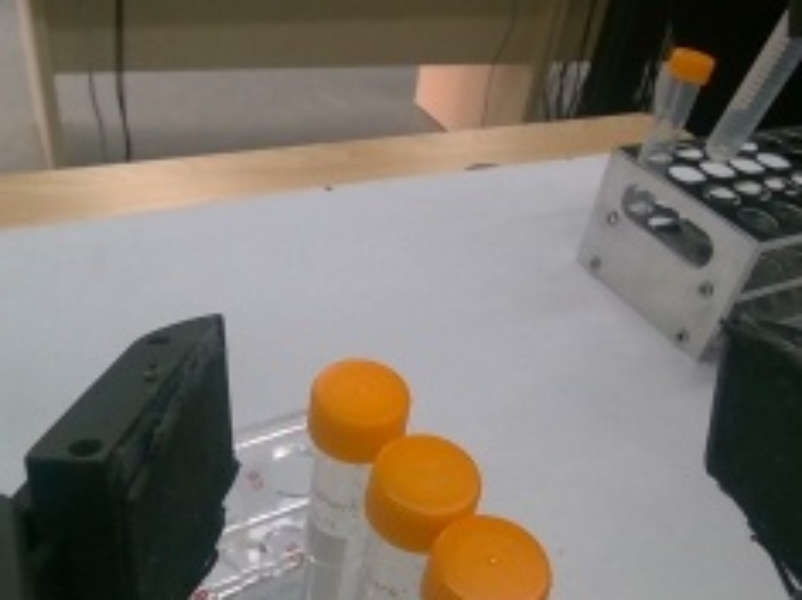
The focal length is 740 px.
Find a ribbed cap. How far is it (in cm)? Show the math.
Pixel: (424, 492)
Opposite edges: (372, 528), (463, 451)
Apparent span = √((463 - 372)² + (528 - 451)²) = 119 px
Real span ≈ 2.3 cm
Distance = focal length × real span / apparent span = 740 × 2.3 / 119 = 14.3 cm
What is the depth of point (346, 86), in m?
2.56
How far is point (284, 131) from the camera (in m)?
2.21
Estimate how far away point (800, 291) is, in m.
0.39
